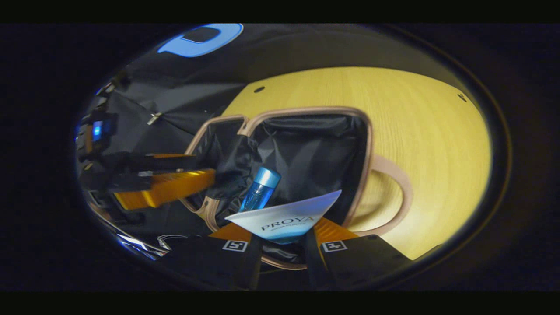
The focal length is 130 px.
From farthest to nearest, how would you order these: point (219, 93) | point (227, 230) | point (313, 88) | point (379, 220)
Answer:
1. point (219, 93)
2. point (313, 88)
3. point (379, 220)
4. point (227, 230)

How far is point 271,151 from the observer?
28.3 cm

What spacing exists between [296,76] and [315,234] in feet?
1.733

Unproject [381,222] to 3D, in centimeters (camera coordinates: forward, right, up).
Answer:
(15.2, 17.6, -10.8)

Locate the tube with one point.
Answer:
(284, 216)

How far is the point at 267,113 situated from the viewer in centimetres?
23.7

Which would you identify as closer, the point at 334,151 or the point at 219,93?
the point at 334,151

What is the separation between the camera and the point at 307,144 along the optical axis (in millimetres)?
253

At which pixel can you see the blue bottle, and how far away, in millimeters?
(260, 190), 231 millimeters

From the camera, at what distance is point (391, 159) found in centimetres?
17.6

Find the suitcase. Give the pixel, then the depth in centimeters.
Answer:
(315, 144), 24.5 centimeters

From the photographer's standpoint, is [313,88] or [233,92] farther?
[233,92]

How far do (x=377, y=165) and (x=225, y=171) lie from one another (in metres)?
0.273

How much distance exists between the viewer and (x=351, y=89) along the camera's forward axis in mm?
251

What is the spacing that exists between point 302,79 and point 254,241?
502mm

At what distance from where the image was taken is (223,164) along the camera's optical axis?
0.239m

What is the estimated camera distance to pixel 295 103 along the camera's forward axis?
1.135 feet

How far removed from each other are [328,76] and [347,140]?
30.4 centimetres

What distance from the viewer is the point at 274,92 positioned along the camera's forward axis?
41.5 centimetres

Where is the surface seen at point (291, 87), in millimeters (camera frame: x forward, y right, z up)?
(374, 37, 315)
